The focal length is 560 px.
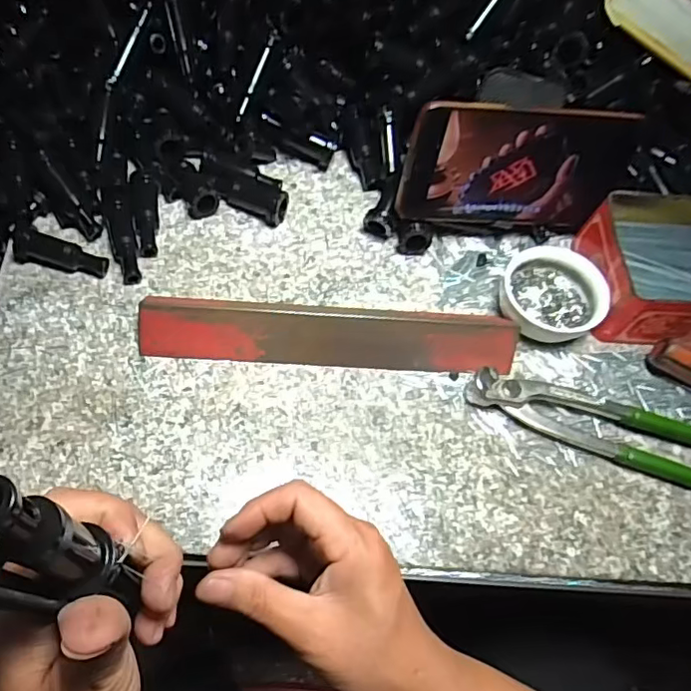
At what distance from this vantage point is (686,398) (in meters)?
0.45

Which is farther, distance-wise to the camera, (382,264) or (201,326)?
(382,264)

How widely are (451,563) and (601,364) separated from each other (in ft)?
0.65

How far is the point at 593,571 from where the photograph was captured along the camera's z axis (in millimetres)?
362

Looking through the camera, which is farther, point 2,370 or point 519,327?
point 519,327

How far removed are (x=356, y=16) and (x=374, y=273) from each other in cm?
19.3

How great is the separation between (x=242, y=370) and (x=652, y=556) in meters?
0.29

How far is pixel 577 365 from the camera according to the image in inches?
17.60

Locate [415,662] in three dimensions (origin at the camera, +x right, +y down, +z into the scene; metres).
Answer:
(0.030, 0.138, 0.234)

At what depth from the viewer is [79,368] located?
36.6cm

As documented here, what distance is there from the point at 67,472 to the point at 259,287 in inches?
7.61

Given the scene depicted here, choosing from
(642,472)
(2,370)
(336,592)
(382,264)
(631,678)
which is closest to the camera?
(336,592)

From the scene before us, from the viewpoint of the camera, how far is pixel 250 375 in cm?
38.8

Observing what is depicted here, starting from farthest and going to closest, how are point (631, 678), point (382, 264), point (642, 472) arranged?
point (631, 678) > point (382, 264) > point (642, 472)

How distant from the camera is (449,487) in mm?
373

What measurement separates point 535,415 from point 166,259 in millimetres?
289

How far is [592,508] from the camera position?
15.14 inches

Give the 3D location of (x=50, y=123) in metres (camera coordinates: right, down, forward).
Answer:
(-0.232, -0.171, 0.443)

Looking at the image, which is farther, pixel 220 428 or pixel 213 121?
pixel 213 121

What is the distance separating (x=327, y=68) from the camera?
1.679ft

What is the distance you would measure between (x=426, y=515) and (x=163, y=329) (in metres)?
0.21

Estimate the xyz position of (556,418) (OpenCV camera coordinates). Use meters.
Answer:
(0.141, 0.054, 0.415)

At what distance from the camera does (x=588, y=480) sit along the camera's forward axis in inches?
15.57
